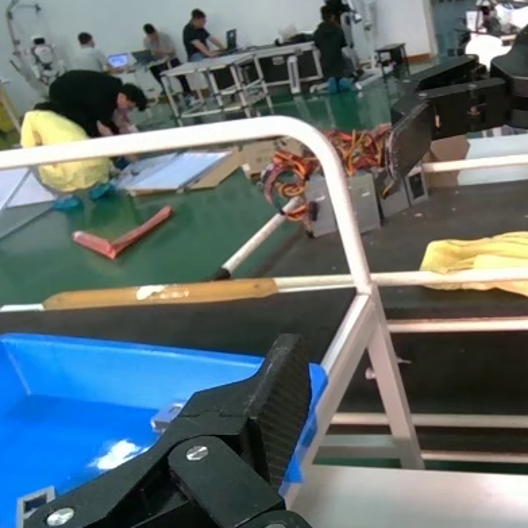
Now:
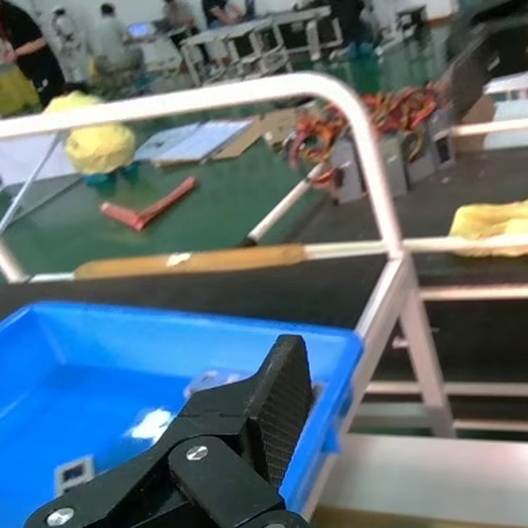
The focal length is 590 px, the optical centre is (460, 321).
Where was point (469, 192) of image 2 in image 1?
[440, 227]
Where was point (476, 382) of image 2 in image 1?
[444, 414]
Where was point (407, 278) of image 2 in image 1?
[374, 312]
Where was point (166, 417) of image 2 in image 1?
[132, 447]
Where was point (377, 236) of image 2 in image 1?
[346, 271]
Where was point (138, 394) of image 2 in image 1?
[102, 427]
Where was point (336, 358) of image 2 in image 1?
hidden
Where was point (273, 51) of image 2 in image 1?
[253, 84]
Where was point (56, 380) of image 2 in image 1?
[21, 411]
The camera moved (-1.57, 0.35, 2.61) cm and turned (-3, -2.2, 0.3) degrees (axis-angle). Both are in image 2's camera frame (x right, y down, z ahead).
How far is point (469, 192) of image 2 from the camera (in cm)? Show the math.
Match in image 1: (440, 227)
Lens distortion: small
With the camera's turn undone = (440, 227) rotated by (3, 2.2, -0.3) degrees = (462, 195)
Shift in x = 462 - 469 = -7 px, too small to triangulate
Depth ≈ 148.9 cm
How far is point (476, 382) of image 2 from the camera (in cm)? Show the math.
Match in image 1: (444, 414)
Lens distortion: small
With the camera's turn undone = (444, 414) rotated by (3, 2.2, -0.3) degrees = (467, 383)
Shift in x = 467 - 476 = -9 px, too small to triangulate
Depth ≈ 140.3 cm
